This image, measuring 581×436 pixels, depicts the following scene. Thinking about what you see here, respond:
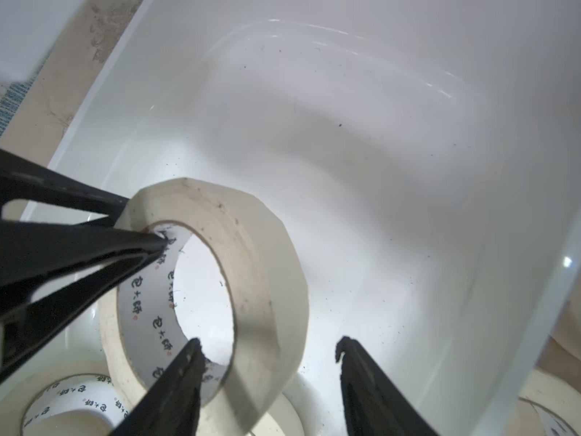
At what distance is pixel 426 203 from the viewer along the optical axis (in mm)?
222

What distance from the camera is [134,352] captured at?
0.120 metres

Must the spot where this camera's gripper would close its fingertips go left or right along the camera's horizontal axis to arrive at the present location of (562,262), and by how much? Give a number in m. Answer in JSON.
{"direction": "right", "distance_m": 0.132}

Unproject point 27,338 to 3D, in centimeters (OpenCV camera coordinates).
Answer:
(-9.2, 4.0, 7.9)

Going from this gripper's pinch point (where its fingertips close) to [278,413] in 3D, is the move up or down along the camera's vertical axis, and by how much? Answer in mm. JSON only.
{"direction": "down", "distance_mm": 93}

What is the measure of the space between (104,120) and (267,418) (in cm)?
26.9

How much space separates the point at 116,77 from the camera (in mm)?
198

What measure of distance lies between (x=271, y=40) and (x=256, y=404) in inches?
12.17

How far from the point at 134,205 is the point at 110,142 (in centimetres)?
15.6

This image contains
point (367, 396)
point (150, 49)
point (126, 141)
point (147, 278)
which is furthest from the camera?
point (126, 141)

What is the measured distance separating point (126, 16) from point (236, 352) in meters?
0.448

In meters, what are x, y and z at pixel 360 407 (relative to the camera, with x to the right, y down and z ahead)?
(0.022, 0.057, 0.081)

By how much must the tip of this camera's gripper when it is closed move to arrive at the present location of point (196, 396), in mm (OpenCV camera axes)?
(-27, 9, -10)

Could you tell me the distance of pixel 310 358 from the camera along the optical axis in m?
0.222

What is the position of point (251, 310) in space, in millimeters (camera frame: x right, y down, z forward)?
(-15, 32, 91)

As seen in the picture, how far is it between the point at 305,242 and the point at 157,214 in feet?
0.494

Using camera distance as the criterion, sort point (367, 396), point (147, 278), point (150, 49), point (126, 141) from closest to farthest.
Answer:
1. point (367, 396)
2. point (147, 278)
3. point (150, 49)
4. point (126, 141)

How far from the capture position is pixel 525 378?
12.1 cm

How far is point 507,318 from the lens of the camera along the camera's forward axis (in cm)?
13.4

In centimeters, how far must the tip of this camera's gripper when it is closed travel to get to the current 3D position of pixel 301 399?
15.8

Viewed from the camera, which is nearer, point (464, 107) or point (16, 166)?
point (16, 166)

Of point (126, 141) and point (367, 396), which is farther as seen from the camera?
point (126, 141)

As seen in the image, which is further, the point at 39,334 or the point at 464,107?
the point at 464,107

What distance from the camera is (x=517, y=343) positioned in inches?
4.93

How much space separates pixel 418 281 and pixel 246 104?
235 millimetres

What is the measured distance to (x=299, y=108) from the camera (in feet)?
0.839

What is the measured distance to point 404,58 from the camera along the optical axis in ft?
0.779
